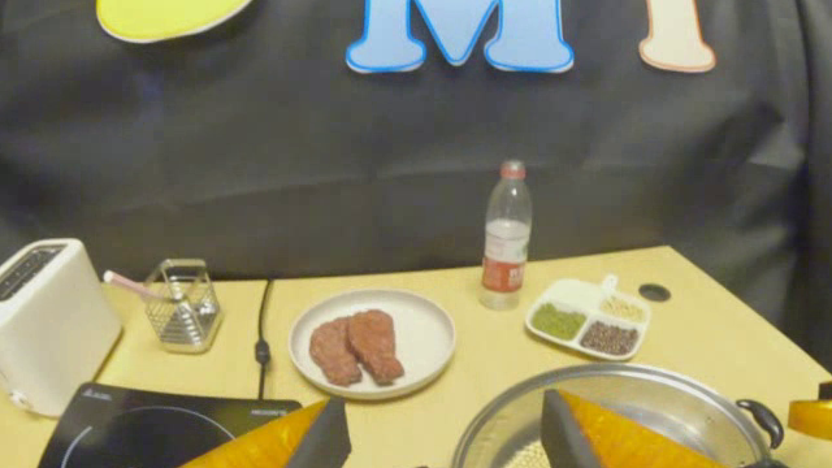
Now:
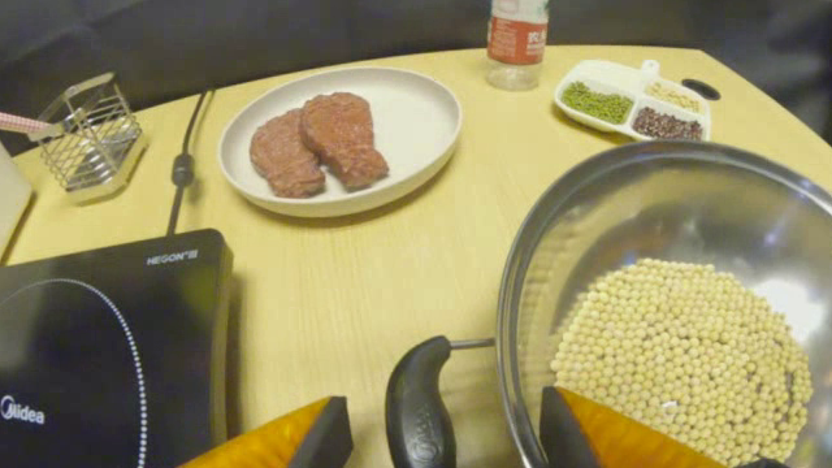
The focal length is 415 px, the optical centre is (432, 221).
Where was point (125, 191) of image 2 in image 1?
[209, 352]
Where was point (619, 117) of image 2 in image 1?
[572, 333]
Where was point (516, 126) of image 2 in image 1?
[495, 343]
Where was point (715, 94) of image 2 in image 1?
[666, 294]
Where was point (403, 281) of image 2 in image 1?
[408, 444]
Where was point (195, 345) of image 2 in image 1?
hidden
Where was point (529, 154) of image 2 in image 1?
[502, 364]
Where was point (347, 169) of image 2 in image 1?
[377, 371]
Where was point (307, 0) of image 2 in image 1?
[351, 222]
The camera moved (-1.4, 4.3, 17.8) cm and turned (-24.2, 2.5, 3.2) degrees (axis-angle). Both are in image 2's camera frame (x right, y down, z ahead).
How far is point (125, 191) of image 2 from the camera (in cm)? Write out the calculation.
Match in image 1: (209, 352)
Lens distortion: too large to triangulate
Depth by eye: about 33.1 cm
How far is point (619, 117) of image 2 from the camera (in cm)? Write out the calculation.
Match in image 1: (572, 333)
Lens distortion: too large to triangulate
Depth by eye: about 35.1 cm
